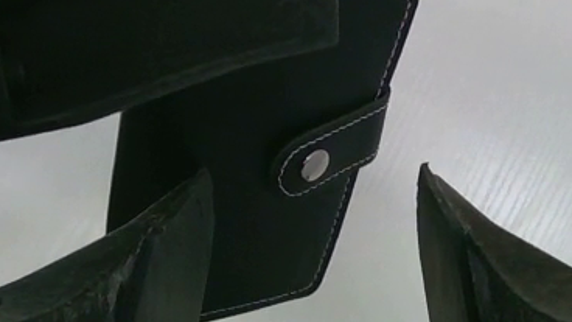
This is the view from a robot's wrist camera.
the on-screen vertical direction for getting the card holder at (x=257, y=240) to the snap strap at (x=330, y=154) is up
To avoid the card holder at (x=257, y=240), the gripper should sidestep right.
